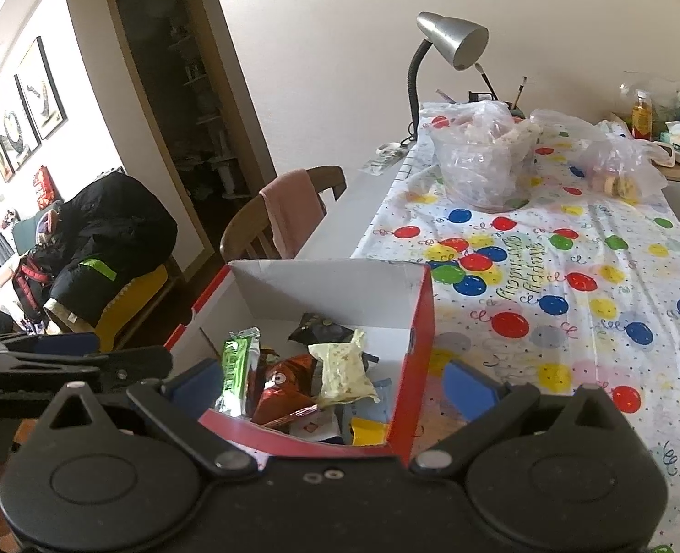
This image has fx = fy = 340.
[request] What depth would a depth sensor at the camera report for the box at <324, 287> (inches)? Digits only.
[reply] 17.1
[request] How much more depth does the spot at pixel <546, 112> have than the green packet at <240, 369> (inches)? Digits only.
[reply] 5.3
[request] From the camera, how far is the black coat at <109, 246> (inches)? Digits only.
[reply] 56.1
